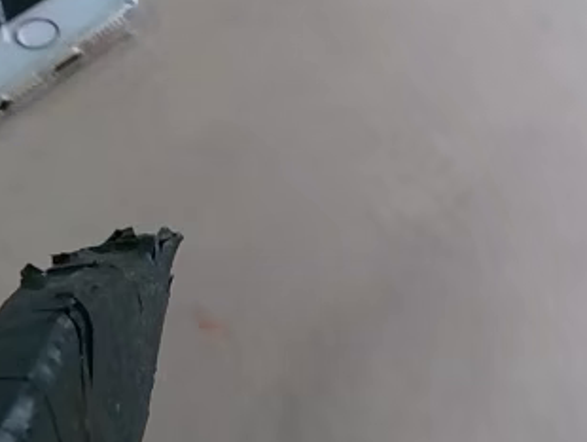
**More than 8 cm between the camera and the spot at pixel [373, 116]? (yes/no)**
Yes

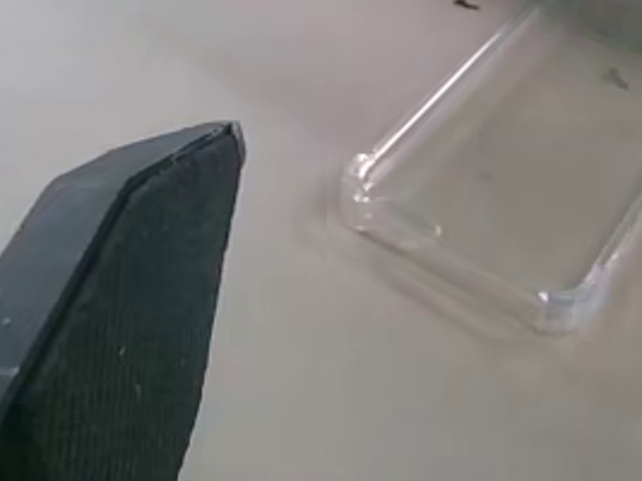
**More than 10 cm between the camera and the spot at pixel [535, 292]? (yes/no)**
Yes

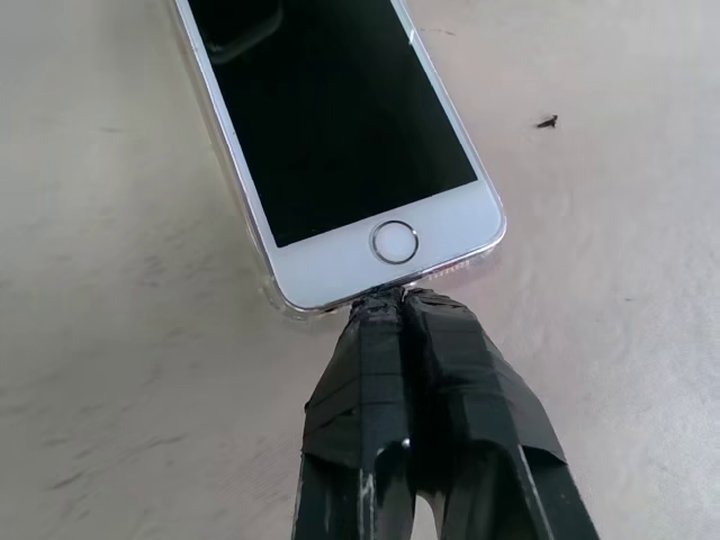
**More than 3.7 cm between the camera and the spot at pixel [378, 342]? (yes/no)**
Yes

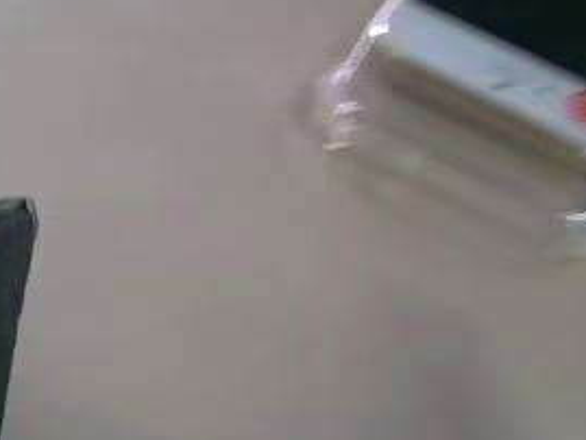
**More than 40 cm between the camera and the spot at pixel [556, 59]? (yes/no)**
No

